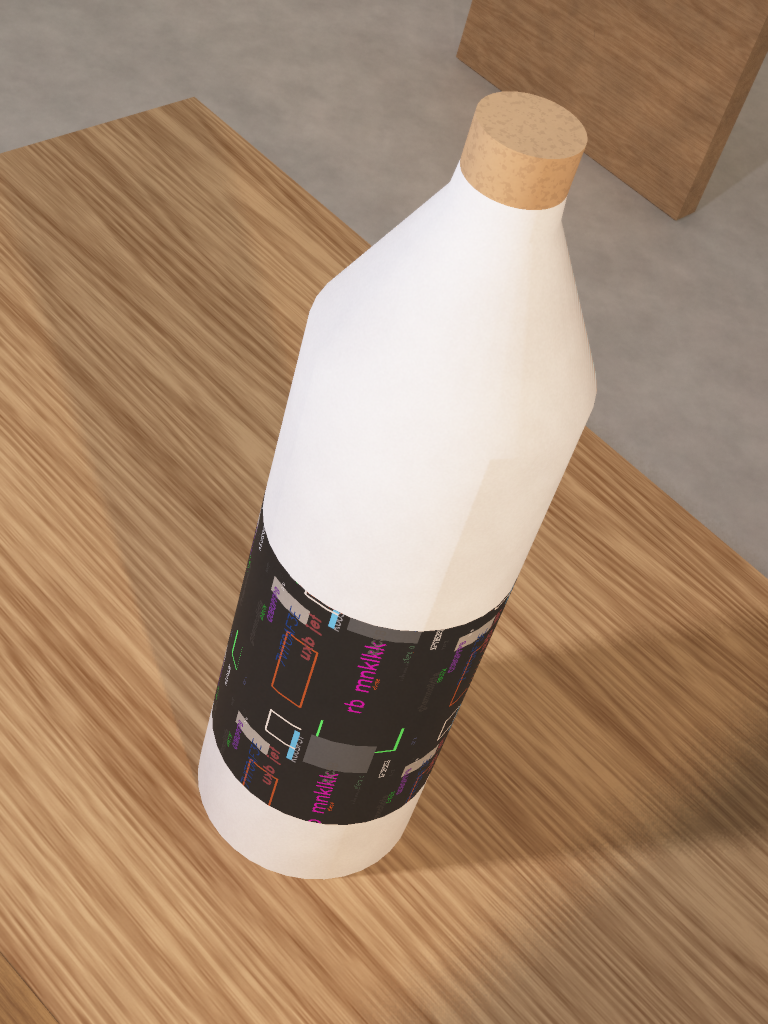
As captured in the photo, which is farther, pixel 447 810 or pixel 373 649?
pixel 447 810

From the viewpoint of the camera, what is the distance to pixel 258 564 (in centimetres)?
49.7

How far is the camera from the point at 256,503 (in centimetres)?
70.9

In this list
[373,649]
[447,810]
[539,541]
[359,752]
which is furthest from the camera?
[539,541]

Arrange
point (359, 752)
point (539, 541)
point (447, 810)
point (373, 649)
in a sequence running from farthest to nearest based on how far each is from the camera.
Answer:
point (539, 541)
point (447, 810)
point (359, 752)
point (373, 649)

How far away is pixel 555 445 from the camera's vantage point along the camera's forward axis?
0.43 metres

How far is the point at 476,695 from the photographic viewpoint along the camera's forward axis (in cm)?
66.1

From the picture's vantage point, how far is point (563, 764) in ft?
2.12

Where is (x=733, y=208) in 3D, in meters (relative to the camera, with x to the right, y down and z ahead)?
(0.491, -0.427, 2.131)

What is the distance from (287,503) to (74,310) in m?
0.35

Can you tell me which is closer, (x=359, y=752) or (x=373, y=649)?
(x=373, y=649)

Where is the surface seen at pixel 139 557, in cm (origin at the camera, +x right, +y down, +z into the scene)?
(-10.8, 2.0, 67.1)

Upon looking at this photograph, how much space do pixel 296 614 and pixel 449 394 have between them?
10.7cm

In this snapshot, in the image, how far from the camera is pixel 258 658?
1.680 feet

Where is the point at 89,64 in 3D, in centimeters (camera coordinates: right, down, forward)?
(-39.1, -59.4, 201.2)

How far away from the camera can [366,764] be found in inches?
20.70

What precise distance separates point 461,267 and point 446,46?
6.438ft

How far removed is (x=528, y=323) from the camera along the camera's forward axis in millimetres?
408

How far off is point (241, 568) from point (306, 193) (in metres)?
0.30

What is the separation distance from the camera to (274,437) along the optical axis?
0.74 metres

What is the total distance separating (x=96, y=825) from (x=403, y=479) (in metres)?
0.23

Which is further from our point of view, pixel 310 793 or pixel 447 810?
pixel 447 810
